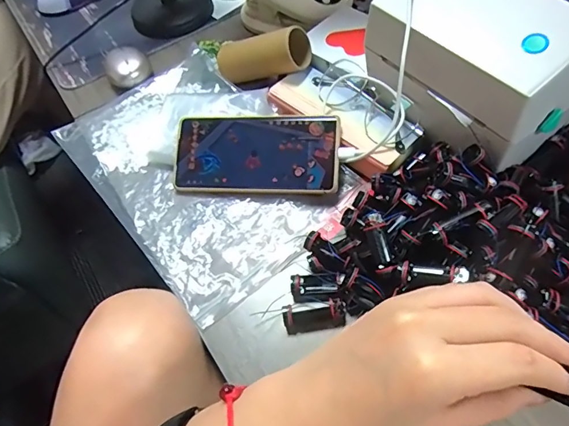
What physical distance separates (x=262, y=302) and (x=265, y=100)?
8.32 inches

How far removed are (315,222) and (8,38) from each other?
907 millimetres

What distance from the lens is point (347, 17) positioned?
50.0 cm

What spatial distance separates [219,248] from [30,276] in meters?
0.703

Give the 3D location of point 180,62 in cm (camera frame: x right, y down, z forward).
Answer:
(-12.6, -18.3, 54.9)

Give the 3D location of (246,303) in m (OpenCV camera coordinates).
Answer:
(-0.031, 0.076, 0.376)

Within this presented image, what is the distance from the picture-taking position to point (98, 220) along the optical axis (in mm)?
1371

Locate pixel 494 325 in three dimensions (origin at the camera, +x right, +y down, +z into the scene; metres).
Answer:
(0.092, 0.050, 0.188)

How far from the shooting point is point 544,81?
29.9 cm

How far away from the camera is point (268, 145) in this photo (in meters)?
0.428

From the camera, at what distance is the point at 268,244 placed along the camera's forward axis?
0.402 meters

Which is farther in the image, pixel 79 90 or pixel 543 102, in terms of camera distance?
pixel 79 90

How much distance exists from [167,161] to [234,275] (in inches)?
6.00

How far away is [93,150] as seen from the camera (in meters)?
0.491

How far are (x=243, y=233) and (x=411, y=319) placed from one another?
0.244m

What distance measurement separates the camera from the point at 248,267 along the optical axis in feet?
1.290

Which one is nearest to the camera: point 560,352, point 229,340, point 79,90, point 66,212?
point 560,352

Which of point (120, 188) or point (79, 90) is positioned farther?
point (79, 90)

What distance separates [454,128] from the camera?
39.7cm

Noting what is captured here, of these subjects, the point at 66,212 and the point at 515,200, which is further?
the point at 66,212

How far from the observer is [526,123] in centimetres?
32.1

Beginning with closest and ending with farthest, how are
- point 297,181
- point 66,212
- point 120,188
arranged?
1. point 297,181
2. point 120,188
3. point 66,212

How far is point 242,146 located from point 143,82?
18.5 cm
